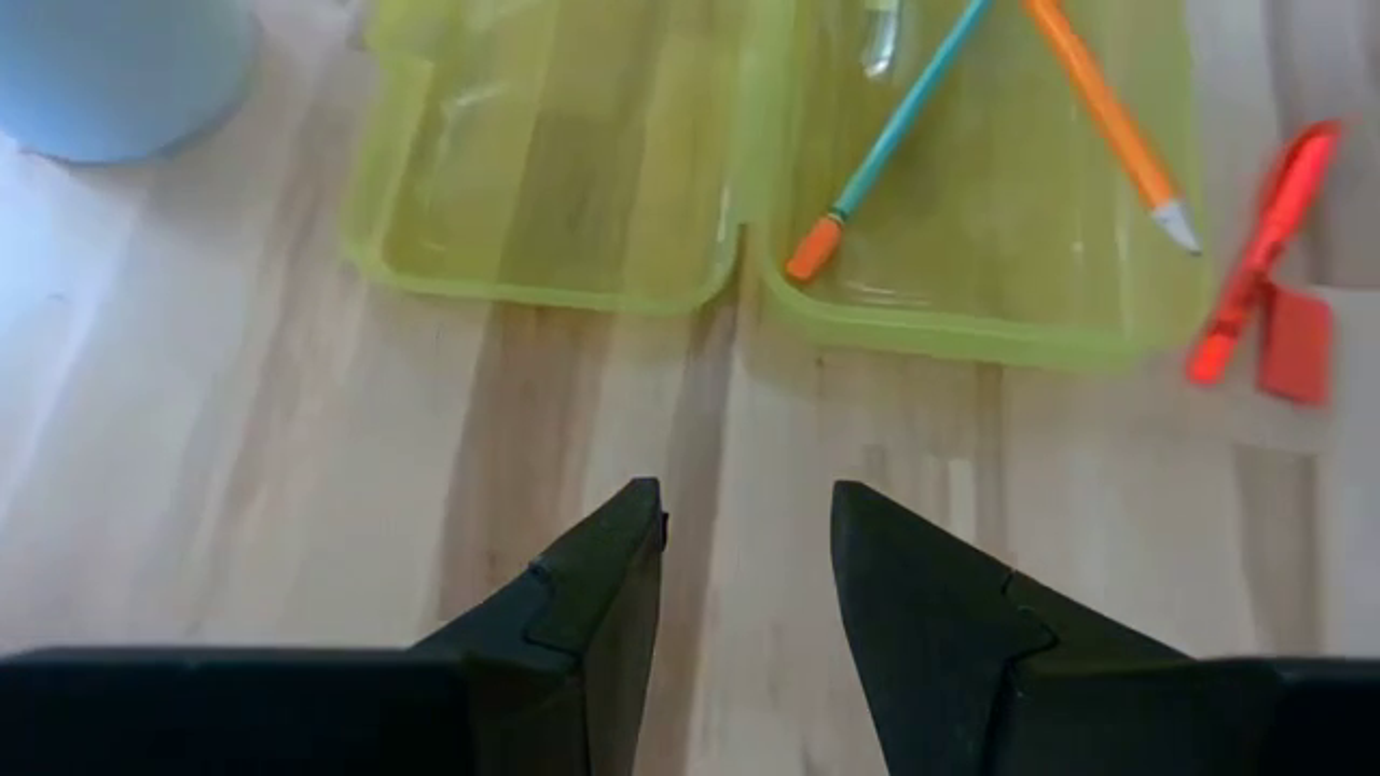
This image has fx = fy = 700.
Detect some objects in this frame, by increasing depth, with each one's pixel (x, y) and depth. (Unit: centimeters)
light blue cup: [83, 80]; 22.5 cm
red eraser: [1294, 363]; 25.3 cm
red pen: [1296, 182]; 27.3 cm
orange pen: [1081, 70]; 28.2 cm

